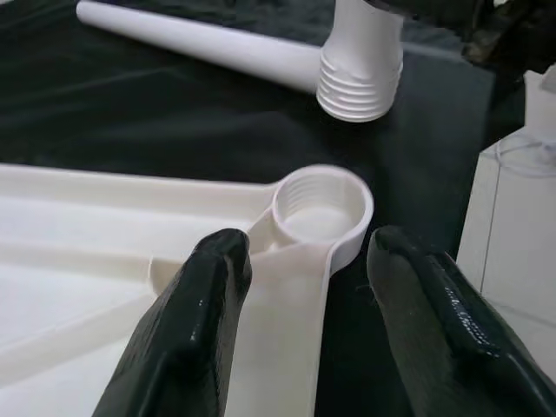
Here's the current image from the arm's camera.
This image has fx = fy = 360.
Operator: Give the depth of the surface at [356, 233] relative to the camera. Report lengths in centimetres.
Robot: 17.2
Operator: Give the depth of the surface at [441, 157] relative to the camera. Report lengths in centimetres.
Robot: 24.6
Operator: Give the depth of the surface at [443, 186] relative to the camera. Report lengths in centimetres.
Robot: 23.1
Operator: Give the depth of the surface at [54, 129] relative to the camera. Report lengths in centimetres.
Robot: 27.5
Operator: Give the depth of the surface at [345, 239] relative to the camera. Report lengths in centimetres.
Robot: 16.5
Operator: Give the depth of the surface at [92, 82] relative to the camera. Report lengths in centimetres.
Robot: 30.9
Operator: What's the 3D distance the surface at [356, 233] to the surface at [443, 186], in centimetres?
Robot: 9.5
Operator: Depth to the surface at [42, 116], please. Report lengths in centimetres.
Robot: 28.7
